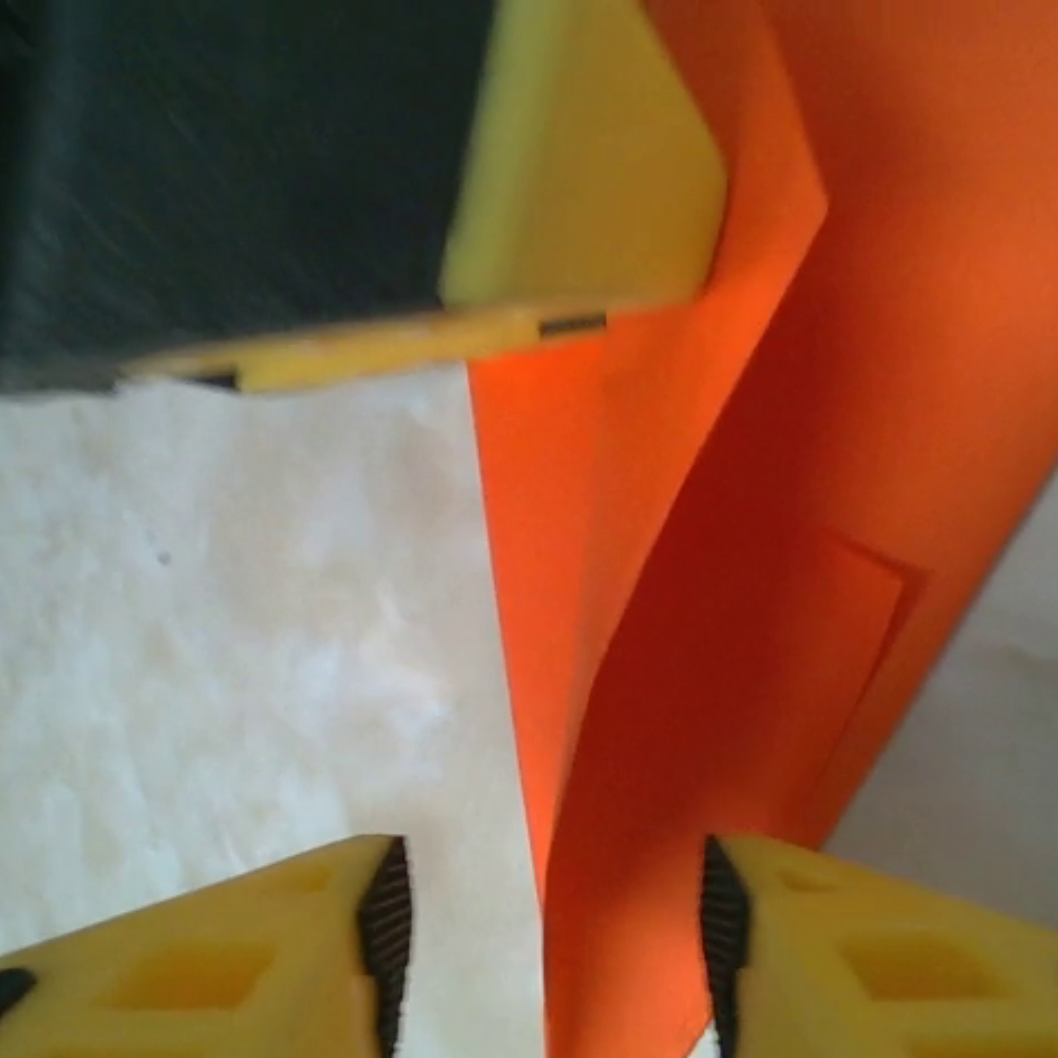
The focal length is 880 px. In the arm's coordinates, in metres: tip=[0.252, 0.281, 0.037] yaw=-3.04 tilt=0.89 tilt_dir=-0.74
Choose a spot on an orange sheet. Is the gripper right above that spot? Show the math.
Orange sheet: at (1023, 157)
Spot straight below the gripper: (685, 846)
Error right in the picture ≈ 0.046 m
Error up in the picture ≈ 0.079 m
Picture right, in the arm's axes = (cos(yaw), sin(yaw)) = (cos(-3.04), sin(-3.04)) = (-0.995, -0.101)
Picture up, in the arm's axes = (-sin(yaw), cos(yaw)) = (0.101, -0.995)
Move = error right × picture right + error up × picture up = 0.046 × (-0.995, -0.101) + 0.079 × (0.101, -0.995) = (-0.038, -0.083) m
Target = tip + move = (0.252, 0.281) + (-0.038, -0.083) = (0.214, 0.198) m
Distance to move = √((-0.038)² + (-0.083)²) = 0.091 m
Lined up (within 0.02 m)? 0.091 ≥ 0.02, so no
